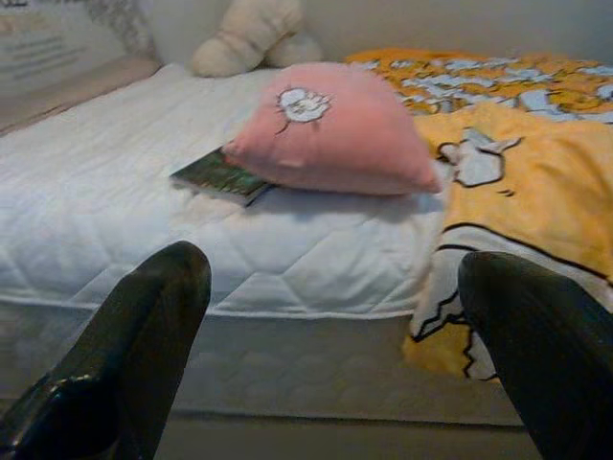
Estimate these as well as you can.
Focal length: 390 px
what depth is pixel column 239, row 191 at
Around 21.5 inches.
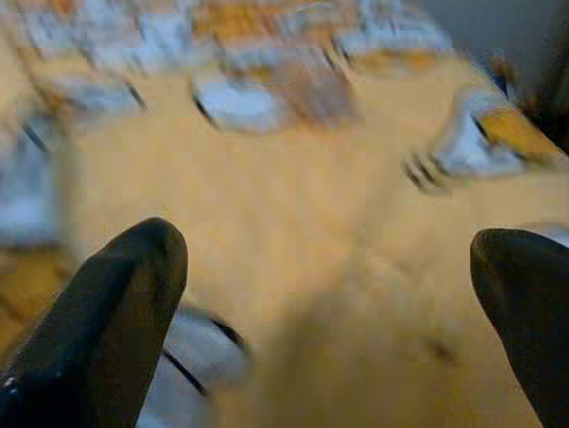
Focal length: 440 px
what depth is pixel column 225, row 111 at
Around 17.5 inches.
